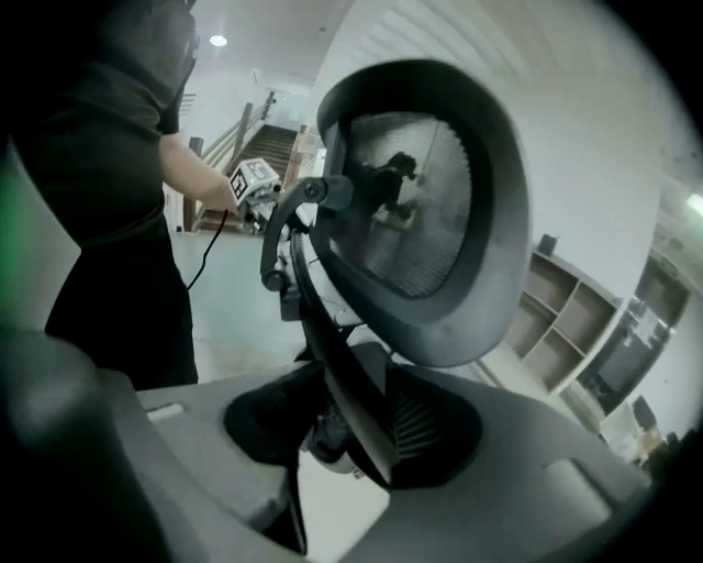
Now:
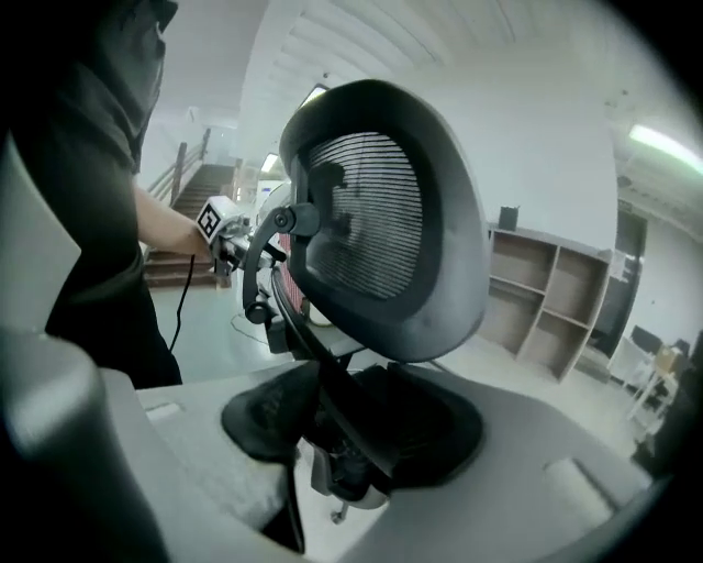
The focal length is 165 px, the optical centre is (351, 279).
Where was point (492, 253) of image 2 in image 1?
[528, 271]
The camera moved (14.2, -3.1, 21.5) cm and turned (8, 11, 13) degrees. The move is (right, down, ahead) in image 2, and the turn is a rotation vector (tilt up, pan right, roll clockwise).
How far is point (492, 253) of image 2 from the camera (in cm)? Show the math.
Same point in image 1: (528, 271)
Lens distortion: too large to triangulate
Depth by eye ≈ 69.6 cm
